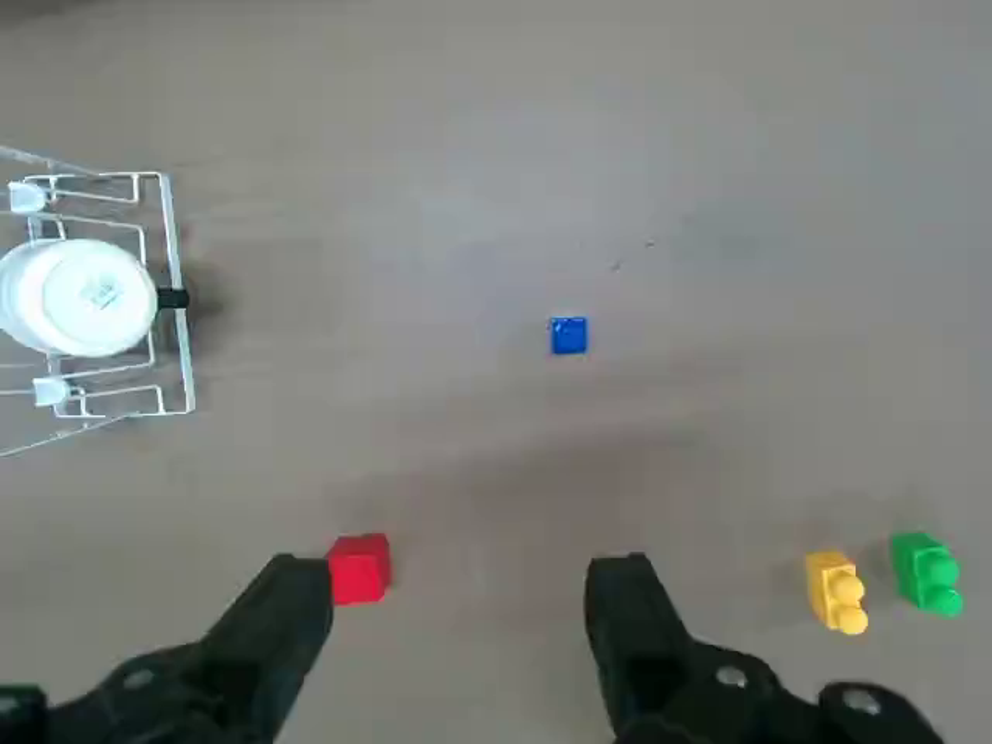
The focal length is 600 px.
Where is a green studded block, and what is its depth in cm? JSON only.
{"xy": [927, 574], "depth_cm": 55.3}
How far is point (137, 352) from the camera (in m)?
0.580
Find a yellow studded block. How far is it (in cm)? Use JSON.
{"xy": [837, 592], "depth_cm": 55.4}
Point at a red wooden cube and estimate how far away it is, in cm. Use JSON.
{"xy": [360, 568], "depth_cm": 54.5}
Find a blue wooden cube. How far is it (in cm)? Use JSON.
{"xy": [569, 335], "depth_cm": 54.0}
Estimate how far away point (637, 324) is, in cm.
56.5
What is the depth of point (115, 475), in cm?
60.0
